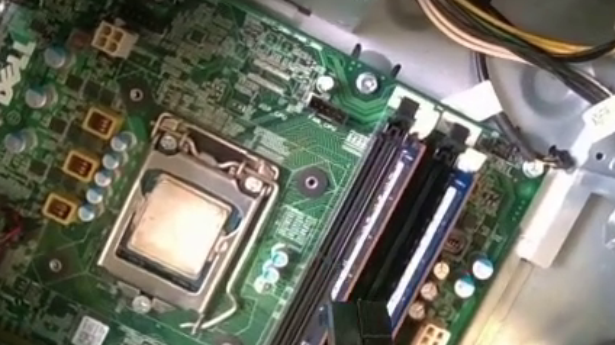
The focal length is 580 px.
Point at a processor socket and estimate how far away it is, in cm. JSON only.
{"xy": [192, 218], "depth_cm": 21.7}
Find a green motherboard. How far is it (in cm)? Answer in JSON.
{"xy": [67, 54], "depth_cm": 21.5}
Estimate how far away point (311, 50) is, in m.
0.217
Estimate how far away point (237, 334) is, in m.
0.227
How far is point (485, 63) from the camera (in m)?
0.222
